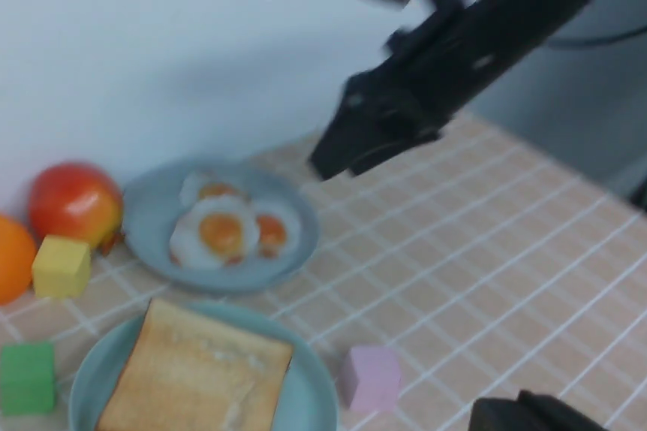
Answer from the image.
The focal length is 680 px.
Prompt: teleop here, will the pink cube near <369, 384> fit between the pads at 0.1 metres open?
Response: yes

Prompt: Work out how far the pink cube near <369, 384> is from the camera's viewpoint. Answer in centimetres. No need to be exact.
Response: 49 centimetres

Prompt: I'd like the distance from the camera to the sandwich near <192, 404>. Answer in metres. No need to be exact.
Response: 0.46 metres

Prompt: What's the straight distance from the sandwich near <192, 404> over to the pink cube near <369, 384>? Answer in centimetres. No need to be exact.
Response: 13 centimetres

